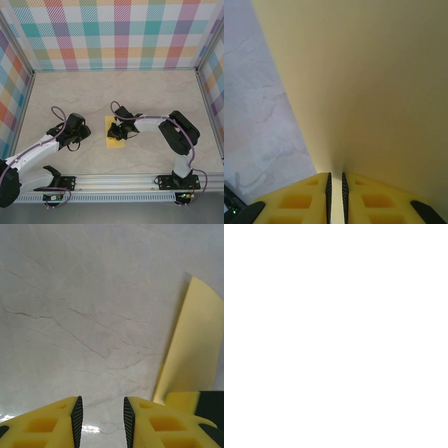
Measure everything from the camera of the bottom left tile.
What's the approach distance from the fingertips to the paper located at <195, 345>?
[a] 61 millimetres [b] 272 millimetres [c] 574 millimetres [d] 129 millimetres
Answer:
[d]
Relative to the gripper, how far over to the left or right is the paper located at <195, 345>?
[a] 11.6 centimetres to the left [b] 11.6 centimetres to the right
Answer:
[b]
